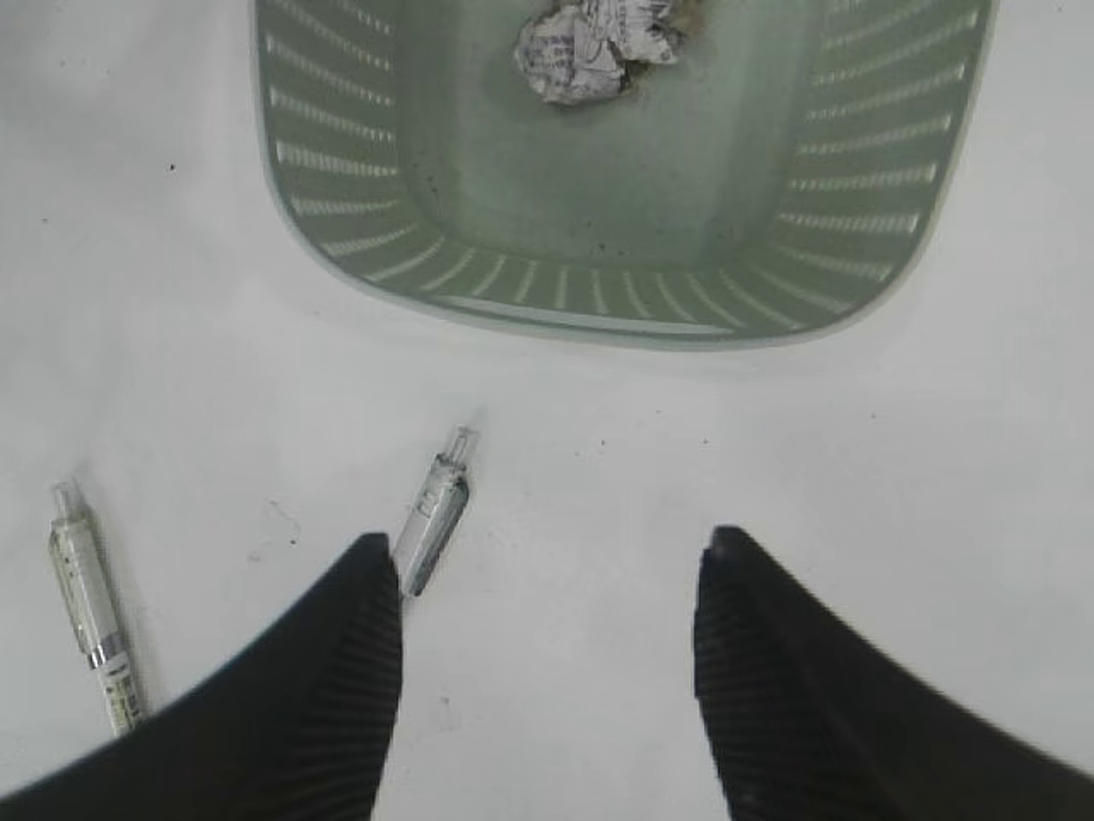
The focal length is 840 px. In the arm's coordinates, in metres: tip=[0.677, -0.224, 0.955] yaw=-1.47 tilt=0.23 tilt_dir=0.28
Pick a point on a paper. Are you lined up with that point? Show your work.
Paper: at (575, 52)
Going straight down, the gripper lands at: (552, 357)
Gap right in the image ≈ 0.006 m
Gap up in the image ≈ 0.093 m
Image right, in the arm's axes = (cos(yaw), sin(yaw)) = (cos(-1.47), sin(-1.47)) = (0.101, -0.995)
Image up, in the arm's axes = (-sin(yaw), cos(yaw)) = (0.995, 0.101)
Move = gap right × image right + gap up × image up = 0.006 × (0.101, -0.995) + 0.093 × (0.995, 0.101) = (0.093, 0.003) m
Goal = tip + move = (0.677, -0.224) + (0.093, 0.003) = (0.770, -0.221) m
Length of the move = √(0.093² + 0.003²) = 0.093 m
Lined up (within 0.02 m)? 0.093 ≥ 0.02, so no
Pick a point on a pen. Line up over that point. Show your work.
Pen: at (74, 546)
Going straight down, the gripper lands at: (552, 357)
Gap right in the image ≈ -0.159 m
Gap up in the image ≈ -0.062 m
Image right, in the arm's axes = (cos(yaw), sin(yaw)) = (cos(-1.47), sin(-1.47)) = (0.101, -0.995)
Image up, in the arm's axes = (-sin(yaw), cos(yaw)) = (0.995, 0.101)
Move = gap right × image right + gap up × image up = -0.159 × (0.101, -0.995) + (-0.062) × (0.995, 0.101) = (-0.078, 0.152) m
Goal = tip + move = (0.677, -0.224) + (-0.078, 0.152) = (0.599, -0.072) m
Length of the move = √((-0.078)² + 0.152²) = 0.171 m
Lined up before moving (within 0.02 m)? 0.171 ≥ 0.02, so no
